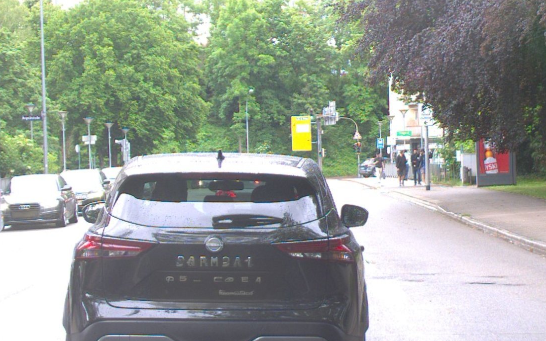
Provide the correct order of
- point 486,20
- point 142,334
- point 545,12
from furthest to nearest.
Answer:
point 486,20 > point 545,12 > point 142,334

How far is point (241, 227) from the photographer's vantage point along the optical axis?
31.3ft

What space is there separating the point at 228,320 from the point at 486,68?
37.5m

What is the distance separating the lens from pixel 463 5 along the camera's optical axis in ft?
165

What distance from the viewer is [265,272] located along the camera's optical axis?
9.35 m

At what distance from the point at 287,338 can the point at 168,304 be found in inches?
27.0

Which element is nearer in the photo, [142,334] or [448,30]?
[142,334]

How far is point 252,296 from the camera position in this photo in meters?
9.48

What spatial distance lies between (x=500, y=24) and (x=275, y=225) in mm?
36646

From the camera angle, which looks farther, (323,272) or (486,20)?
(486,20)

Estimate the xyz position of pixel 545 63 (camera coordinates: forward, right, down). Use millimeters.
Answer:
(52494, 8403, -3277)

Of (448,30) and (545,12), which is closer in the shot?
(545,12)

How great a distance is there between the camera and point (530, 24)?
42460 millimetres

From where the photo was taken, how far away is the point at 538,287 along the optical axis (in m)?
20.6

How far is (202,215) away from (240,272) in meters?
0.38

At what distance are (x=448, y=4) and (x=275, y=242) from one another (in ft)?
135

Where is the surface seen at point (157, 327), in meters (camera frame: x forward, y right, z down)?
(9.44, -0.64, 0.87)

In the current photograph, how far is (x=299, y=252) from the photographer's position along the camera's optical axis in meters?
9.44

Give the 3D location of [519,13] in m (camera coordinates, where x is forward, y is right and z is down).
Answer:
(42.14, 6.10, -3.87)

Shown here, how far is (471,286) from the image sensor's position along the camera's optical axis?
69.2 feet

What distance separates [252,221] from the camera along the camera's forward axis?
9538mm

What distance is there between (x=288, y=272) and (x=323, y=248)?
0.79ft

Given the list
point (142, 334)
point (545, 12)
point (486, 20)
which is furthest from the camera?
point (486, 20)
